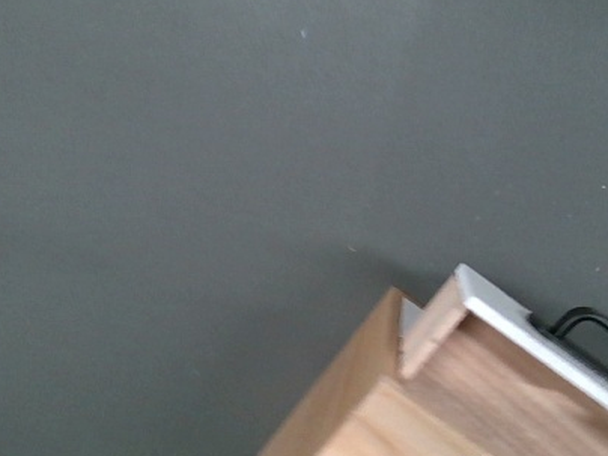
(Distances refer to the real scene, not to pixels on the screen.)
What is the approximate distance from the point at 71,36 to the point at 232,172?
0.655 ft

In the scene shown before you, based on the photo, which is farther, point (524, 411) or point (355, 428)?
point (524, 411)

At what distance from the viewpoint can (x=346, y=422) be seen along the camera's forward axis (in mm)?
388

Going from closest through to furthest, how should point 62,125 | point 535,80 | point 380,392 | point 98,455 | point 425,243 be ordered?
point 380,392 → point 535,80 → point 425,243 → point 62,125 → point 98,455

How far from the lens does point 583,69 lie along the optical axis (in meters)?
0.506

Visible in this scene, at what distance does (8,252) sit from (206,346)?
0.796 feet

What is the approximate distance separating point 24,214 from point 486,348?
19.39 inches

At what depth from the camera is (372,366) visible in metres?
0.431

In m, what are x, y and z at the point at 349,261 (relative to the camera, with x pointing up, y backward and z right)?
(-0.034, -0.581, 0.046)

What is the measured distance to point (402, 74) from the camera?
0.534 meters

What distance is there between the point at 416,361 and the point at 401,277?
0.596ft

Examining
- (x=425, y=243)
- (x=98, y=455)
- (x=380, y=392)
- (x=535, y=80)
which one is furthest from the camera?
(x=98, y=455)

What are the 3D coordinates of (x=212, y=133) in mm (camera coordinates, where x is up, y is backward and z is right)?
(91, -578, -88)

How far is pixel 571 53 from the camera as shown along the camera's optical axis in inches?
19.89

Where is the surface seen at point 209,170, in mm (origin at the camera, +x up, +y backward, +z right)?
(56, -587, -93)

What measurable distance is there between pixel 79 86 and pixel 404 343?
0.403 m

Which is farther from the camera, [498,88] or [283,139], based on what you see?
[283,139]

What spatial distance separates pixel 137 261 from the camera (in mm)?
624

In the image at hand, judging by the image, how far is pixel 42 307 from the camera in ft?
2.160

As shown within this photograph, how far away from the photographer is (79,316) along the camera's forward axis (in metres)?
0.652

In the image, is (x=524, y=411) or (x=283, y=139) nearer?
(x=524, y=411)

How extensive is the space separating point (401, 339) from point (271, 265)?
0.599ft

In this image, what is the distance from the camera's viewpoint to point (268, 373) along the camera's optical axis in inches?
24.65
